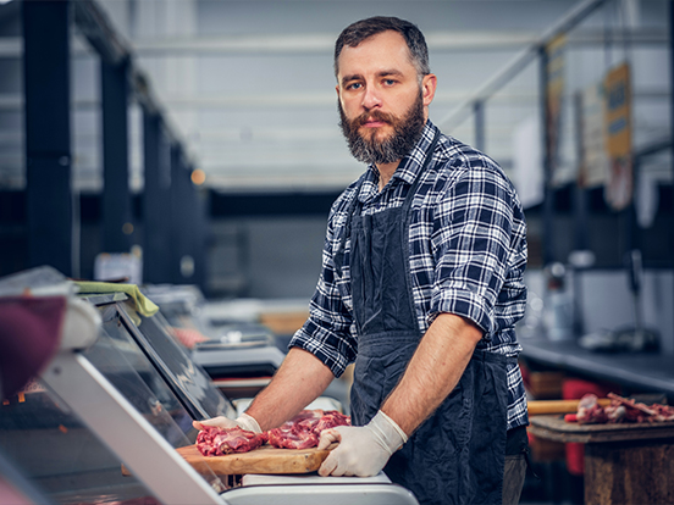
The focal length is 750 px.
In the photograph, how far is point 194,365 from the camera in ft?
7.68

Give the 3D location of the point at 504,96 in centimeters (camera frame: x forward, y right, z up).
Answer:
(743, 165, 153)

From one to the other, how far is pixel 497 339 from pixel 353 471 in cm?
46

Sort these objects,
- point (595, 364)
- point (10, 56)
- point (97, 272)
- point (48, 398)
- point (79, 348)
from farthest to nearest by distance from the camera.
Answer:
1. point (10, 56)
2. point (97, 272)
3. point (595, 364)
4. point (48, 398)
5. point (79, 348)

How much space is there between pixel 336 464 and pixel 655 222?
15.6m

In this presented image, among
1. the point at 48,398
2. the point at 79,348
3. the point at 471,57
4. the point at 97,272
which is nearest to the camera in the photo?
the point at 79,348

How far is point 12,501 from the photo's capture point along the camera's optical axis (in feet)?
3.43

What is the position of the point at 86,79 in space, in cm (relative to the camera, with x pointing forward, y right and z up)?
(808, -270, 186)

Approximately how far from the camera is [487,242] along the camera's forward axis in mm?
1579

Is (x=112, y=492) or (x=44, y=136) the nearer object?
(x=112, y=492)

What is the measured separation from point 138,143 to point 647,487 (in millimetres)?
10302

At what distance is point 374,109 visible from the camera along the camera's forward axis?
1737 millimetres

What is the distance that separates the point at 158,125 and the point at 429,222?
21.4 feet

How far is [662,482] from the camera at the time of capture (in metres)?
2.42

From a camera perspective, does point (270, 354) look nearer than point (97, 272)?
Yes

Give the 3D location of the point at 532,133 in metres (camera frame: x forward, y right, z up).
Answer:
(6.21, 1.61, 0.98)

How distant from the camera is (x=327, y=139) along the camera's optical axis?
1034 cm

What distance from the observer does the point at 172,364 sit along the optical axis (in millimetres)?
2110

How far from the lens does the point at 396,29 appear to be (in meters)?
1.74

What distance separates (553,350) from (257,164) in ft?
28.7

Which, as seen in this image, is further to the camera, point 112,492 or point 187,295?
point 187,295

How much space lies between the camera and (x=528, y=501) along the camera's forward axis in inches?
189

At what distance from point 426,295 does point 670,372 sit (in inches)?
86.0
